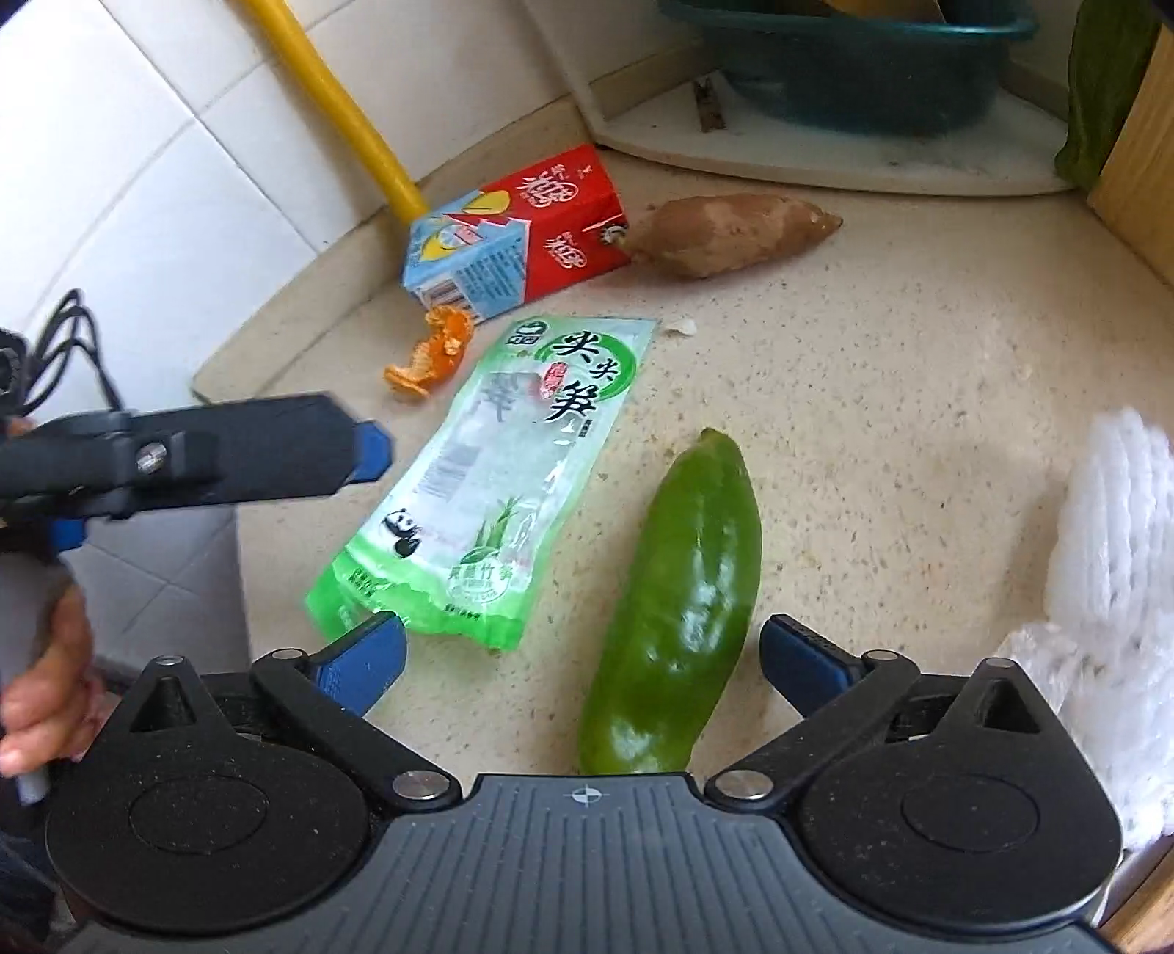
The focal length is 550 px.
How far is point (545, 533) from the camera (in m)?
0.179
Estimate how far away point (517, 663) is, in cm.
17.3
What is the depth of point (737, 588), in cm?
13.9
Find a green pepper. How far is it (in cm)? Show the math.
Pixel: (687, 604)
Edges: (624, 593), (746, 634)
Apparent span = √((746 - 624)² + (634 - 593)²) = 129 px
True span ≈ 3.4 cm
Distance = focal length · true span / apparent span = 550 · 3.4 / 129 = 14.5 cm
